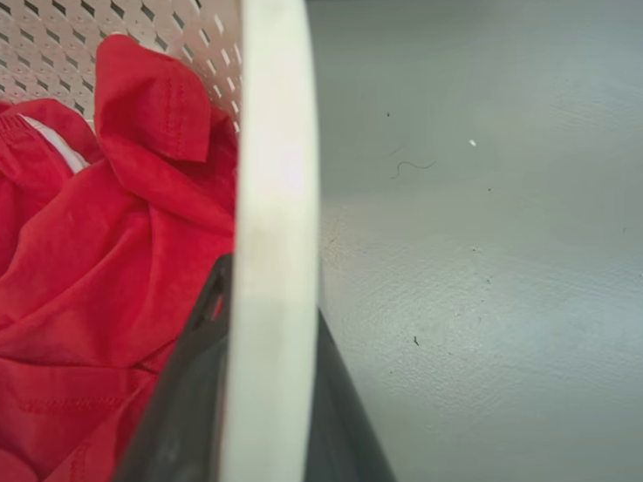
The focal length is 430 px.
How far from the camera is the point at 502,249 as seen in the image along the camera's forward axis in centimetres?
21.2

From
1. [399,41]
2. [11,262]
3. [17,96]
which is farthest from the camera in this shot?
[399,41]

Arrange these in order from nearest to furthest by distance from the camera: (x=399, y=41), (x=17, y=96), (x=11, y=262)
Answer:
(x=11, y=262) → (x=17, y=96) → (x=399, y=41)

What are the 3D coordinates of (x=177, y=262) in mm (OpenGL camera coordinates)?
(-55, -8, -158)

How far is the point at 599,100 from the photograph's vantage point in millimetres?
227

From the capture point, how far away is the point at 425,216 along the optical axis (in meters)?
0.217

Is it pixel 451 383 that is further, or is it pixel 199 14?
pixel 451 383

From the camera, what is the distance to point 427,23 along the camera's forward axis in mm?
239

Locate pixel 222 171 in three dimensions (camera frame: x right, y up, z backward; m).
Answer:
(-0.039, 0.028, -0.167)

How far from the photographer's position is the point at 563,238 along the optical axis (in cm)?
21.2

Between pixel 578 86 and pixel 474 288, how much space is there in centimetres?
11.6

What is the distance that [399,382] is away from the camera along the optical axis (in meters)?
0.199

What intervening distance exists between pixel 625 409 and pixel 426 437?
0.087 metres

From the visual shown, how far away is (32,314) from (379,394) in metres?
0.147

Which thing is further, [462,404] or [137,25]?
[462,404]

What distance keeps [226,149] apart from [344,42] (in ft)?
0.366

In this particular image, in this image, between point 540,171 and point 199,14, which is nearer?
point 199,14

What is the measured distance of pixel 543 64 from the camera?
23.2 centimetres

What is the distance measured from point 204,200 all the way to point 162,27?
0.064 m

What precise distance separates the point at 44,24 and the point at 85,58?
19 millimetres

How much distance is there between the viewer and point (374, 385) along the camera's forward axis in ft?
0.652

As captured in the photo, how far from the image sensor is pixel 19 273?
0.133 meters

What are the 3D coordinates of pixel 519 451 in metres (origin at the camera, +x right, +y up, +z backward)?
(0.086, -0.092, -0.192)
